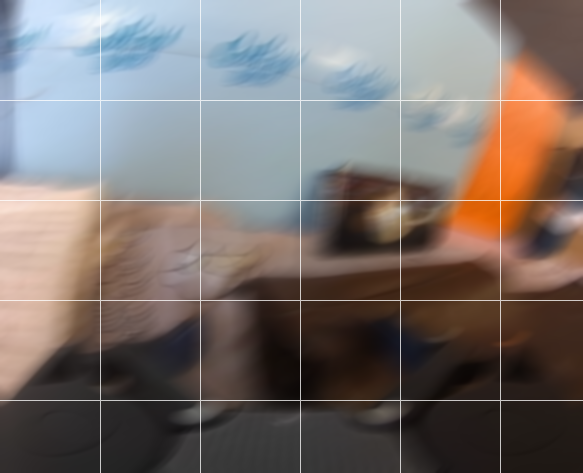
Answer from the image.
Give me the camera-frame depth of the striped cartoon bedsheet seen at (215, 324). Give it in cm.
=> Its depth is about 15.3 centimetres.
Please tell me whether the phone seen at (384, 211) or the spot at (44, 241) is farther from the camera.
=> It's the phone seen at (384, 211).
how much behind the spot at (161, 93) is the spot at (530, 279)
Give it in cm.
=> Looks like 16.7 centimetres.
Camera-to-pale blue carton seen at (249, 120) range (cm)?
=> Around 20.4 centimetres.
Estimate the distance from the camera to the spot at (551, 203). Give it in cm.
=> Around 40.3 centimetres.
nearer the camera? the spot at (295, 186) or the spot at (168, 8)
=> Going with the spot at (168, 8).
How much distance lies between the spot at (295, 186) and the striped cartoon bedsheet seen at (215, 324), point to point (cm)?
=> Looks like 13.5 centimetres.
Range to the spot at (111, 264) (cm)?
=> Approximately 16.1 centimetres.
